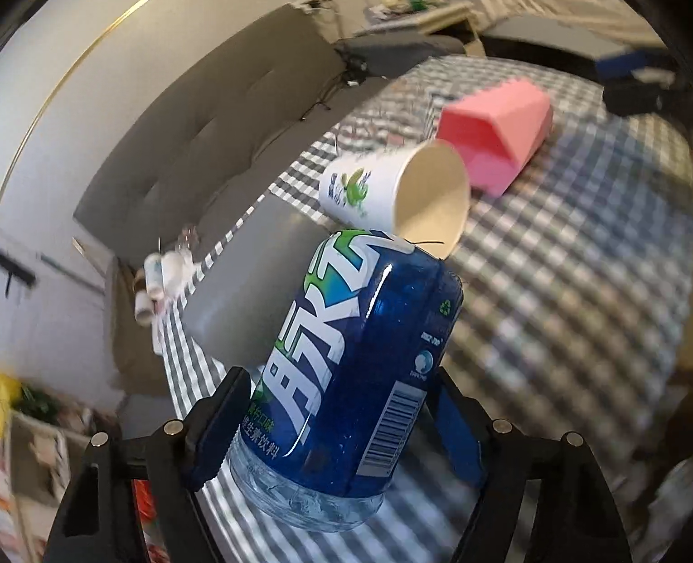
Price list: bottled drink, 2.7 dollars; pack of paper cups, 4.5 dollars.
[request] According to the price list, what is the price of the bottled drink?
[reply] The bottled drink is priced at 2.7 dollars.
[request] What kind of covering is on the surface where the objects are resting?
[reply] A black-and-white checked cloth.
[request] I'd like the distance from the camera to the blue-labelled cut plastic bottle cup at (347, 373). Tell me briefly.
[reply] Roughly 3.2in.
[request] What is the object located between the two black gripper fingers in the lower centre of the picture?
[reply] It is a clear plastic bottle or bottle-shaped container with a blue label.
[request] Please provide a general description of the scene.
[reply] A black gripper holds a container with a blue label above a table with a checked covering. A white paper cup, a pink container and a plain grey object are also on the table. A grey sofa stands against a pale wall in the background.
